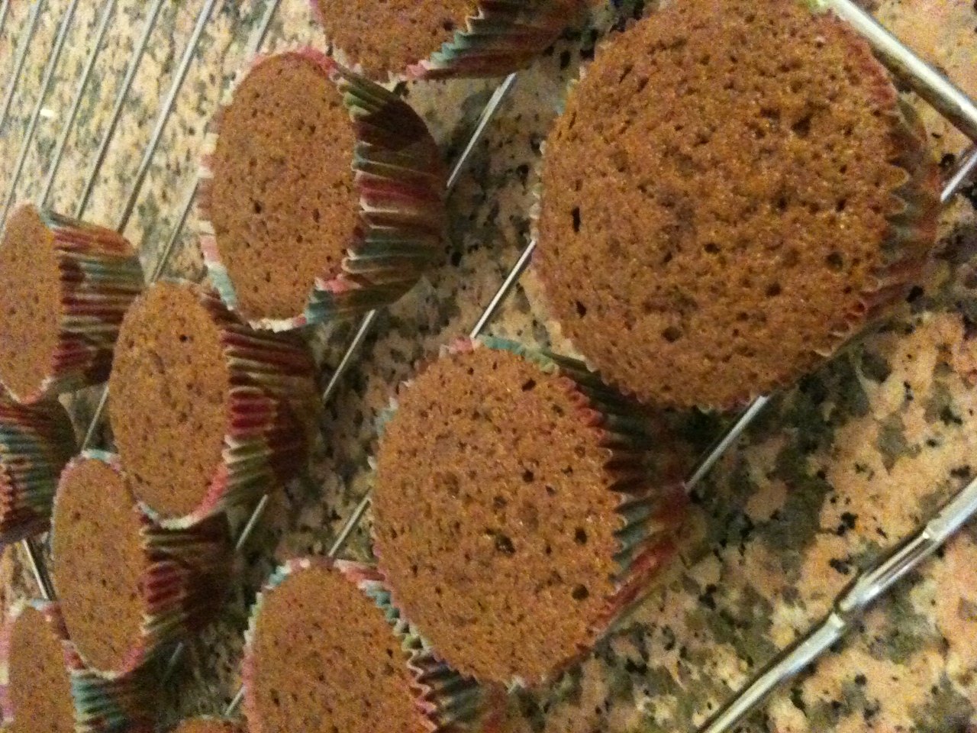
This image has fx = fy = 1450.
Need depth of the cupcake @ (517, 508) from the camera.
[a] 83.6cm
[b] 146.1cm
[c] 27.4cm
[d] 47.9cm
c
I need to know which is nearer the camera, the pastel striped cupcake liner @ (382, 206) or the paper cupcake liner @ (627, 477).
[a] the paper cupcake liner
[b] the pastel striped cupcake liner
a
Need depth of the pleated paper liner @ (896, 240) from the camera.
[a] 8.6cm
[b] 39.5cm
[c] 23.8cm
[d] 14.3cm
c
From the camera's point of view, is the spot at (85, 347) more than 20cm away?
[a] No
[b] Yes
b
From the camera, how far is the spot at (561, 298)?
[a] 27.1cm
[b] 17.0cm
a
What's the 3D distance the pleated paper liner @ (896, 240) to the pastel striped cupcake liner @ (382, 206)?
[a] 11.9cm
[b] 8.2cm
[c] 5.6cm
a
